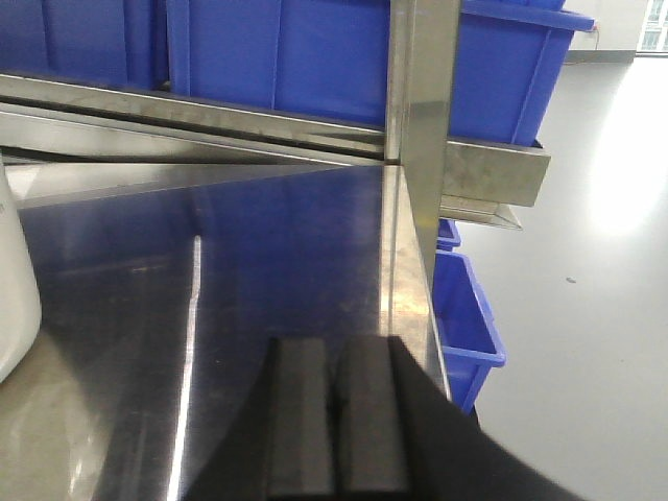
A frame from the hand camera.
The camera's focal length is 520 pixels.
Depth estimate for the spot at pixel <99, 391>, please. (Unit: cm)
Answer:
The camera is 27.2 centimetres from the spot at pixel <99, 391>.
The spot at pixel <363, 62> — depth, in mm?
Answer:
That's 552 millimetres.
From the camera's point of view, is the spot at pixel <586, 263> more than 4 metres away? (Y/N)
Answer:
N
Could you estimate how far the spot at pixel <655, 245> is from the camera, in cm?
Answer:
Close to 222.0 centimetres.
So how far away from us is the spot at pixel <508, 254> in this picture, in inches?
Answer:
Around 85.9 inches.
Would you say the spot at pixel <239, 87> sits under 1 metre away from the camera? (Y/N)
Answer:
Y
